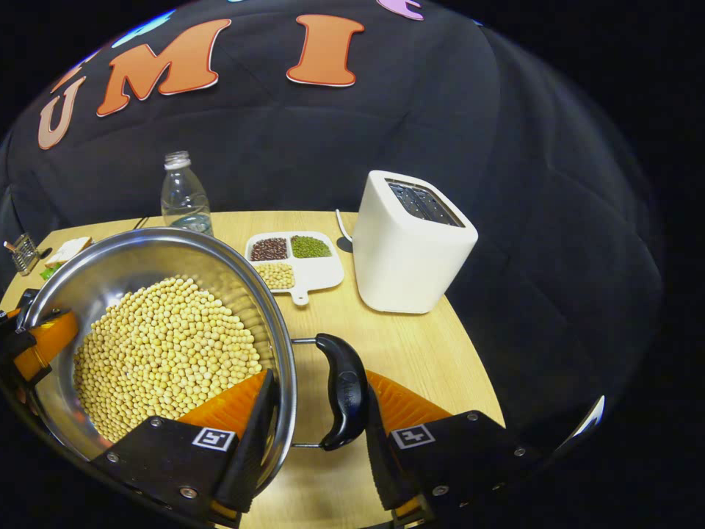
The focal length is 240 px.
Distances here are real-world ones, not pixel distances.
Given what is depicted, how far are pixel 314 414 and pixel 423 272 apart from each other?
21.2 centimetres

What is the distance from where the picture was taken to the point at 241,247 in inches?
14.59

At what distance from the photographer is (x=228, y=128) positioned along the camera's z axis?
368mm

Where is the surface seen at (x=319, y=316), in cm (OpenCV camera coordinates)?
(-4.1, 7.5, 28.8)

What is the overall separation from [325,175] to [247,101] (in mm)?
277

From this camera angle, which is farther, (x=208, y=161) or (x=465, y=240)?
(x=208, y=161)

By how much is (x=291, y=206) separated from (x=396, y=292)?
38.7 centimetres

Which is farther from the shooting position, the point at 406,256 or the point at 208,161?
the point at 208,161

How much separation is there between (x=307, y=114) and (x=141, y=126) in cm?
39.5

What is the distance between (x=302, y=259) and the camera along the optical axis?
0.354 metres

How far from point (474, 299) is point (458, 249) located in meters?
0.499

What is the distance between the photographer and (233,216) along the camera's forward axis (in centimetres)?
45.2

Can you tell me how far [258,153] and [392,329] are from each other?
47.0cm

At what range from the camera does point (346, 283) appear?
1.148 ft

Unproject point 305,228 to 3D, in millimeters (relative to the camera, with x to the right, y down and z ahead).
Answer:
(-94, -84, 463)

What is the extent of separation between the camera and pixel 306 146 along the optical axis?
0.453 meters

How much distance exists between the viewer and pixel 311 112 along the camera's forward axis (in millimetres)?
405

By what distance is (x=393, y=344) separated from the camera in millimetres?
275

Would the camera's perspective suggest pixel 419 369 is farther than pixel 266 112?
No

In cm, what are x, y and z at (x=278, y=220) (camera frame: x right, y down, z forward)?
(-15.4, -10.8, 47.0)

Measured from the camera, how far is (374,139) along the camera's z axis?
0.483 metres
